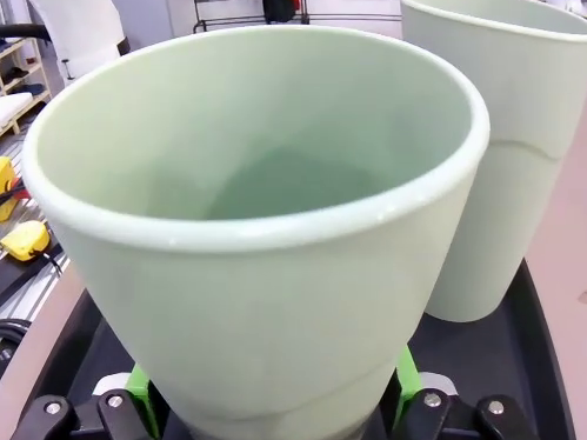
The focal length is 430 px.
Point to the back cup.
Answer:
(499,148)

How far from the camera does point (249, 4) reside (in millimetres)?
3655

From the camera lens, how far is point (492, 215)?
0.168 m

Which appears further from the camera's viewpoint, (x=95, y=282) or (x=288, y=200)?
(x=288, y=200)

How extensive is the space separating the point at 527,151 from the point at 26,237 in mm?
542

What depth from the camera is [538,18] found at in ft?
0.526

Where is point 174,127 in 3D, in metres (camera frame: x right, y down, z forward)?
(-0.030, -0.023, 0.103)

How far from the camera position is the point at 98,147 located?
0.280 ft

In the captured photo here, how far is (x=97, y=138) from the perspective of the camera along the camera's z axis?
3.33 inches

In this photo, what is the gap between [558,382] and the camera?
0.543 ft

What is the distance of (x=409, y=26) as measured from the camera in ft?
0.479

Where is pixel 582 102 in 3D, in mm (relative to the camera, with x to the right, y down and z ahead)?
(115, -45, 137)

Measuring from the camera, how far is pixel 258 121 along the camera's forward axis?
0.112 meters

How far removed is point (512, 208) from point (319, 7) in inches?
156.40

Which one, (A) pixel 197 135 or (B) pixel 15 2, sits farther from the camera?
(B) pixel 15 2

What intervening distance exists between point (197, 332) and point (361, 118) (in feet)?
0.210

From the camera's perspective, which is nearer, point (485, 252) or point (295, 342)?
point (295, 342)

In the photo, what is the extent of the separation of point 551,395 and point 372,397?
13.1 centimetres
